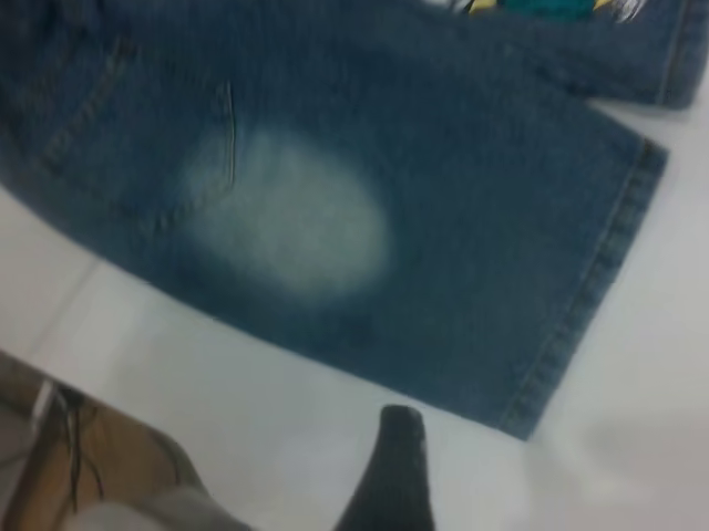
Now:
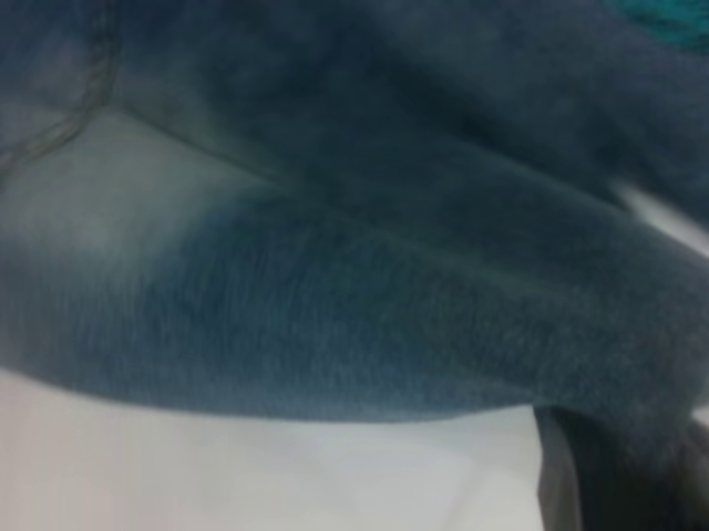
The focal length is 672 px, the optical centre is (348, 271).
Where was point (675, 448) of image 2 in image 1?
on the gripper
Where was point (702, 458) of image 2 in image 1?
on the gripper
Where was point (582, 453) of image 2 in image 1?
on the gripper
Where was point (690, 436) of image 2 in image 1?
on the gripper
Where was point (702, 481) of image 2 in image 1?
on the gripper
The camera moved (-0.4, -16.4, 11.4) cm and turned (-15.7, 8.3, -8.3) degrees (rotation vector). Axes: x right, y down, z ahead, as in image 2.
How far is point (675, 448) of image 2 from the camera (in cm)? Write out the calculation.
Same point in image 1: it moves with the camera, so can't triangulate
Depth by eye ≈ 11.3 cm
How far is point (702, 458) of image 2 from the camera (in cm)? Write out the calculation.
Same point in image 1: it moves with the camera, so can't triangulate
Depth by eye ≈ 10.5 cm
